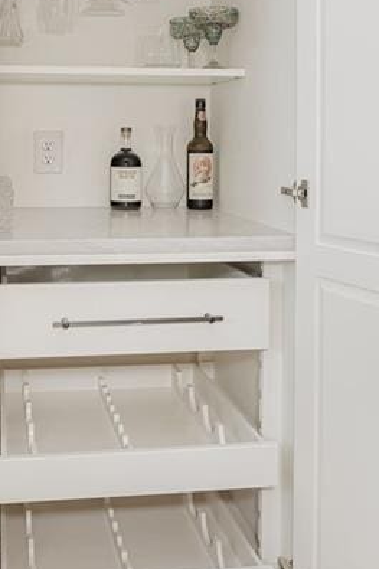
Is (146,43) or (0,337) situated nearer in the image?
(0,337)

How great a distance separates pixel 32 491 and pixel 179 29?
1.30 m

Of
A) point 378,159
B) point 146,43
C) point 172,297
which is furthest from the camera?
point 146,43

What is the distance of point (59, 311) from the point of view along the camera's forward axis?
193cm

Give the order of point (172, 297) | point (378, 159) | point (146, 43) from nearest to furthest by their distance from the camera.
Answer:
point (378, 159), point (172, 297), point (146, 43)

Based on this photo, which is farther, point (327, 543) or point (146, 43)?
point (146, 43)

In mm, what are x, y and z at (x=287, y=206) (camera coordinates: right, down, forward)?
(226, -181, 2044)

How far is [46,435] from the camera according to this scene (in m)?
2.20

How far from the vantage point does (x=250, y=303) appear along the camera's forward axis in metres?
2.03

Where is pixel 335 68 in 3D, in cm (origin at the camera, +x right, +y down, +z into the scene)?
(29, -44, 177)

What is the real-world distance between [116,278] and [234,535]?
74 centimetres

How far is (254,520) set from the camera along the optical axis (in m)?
2.23

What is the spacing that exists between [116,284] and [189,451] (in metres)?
0.41

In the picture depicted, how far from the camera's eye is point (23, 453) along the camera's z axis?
2.04 metres

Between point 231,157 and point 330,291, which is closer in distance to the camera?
point 330,291

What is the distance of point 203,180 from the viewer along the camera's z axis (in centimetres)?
254

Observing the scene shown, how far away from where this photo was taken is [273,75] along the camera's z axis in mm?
2092

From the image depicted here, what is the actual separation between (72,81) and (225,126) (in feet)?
1.50

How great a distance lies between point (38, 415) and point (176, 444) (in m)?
0.43

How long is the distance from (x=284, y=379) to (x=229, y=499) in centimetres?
53

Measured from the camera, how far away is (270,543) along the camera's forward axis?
212 cm

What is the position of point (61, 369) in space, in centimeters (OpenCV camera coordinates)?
(-38, 25, 260)

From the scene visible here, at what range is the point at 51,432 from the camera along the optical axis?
223 cm
